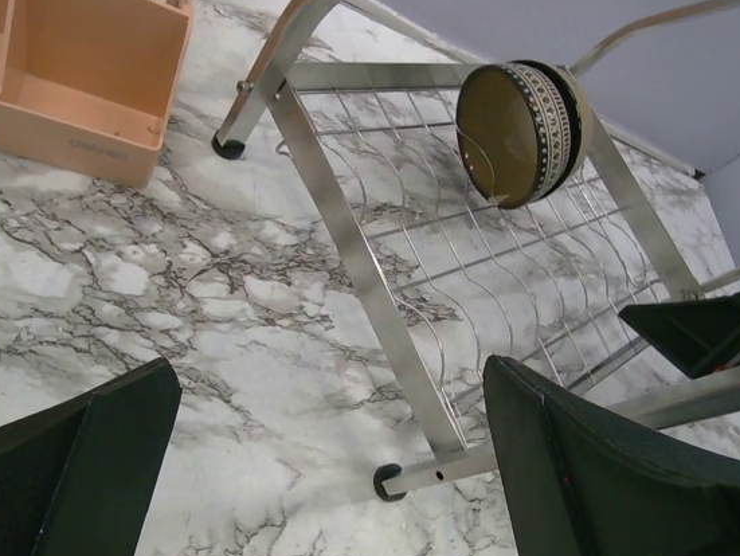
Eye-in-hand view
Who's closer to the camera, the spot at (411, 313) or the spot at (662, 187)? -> the spot at (411, 313)
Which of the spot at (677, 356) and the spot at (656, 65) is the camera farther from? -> the spot at (656, 65)
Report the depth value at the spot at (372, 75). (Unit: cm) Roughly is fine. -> about 39 centimetres
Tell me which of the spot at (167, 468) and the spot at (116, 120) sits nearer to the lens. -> the spot at (167, 468)
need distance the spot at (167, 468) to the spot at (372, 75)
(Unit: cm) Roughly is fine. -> about 30 centimetres
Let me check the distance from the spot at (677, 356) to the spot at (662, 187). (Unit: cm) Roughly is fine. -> about 46 centimetres
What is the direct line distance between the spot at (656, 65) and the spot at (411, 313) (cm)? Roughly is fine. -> about 53 centimetres
